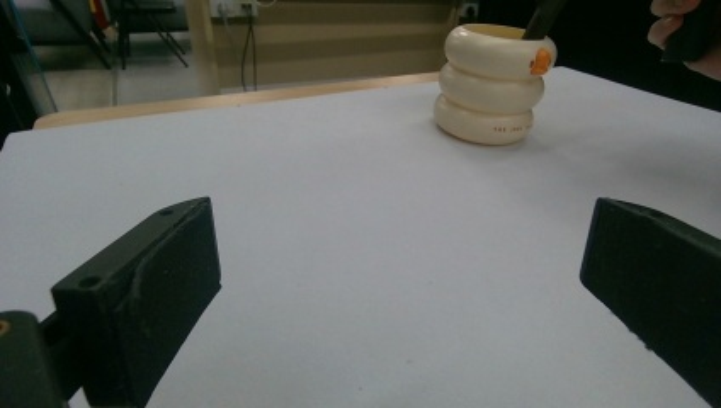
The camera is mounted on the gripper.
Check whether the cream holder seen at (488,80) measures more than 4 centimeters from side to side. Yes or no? yes
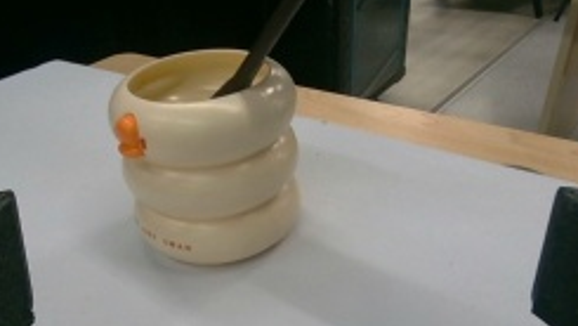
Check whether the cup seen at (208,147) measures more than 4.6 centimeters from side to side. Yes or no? yes
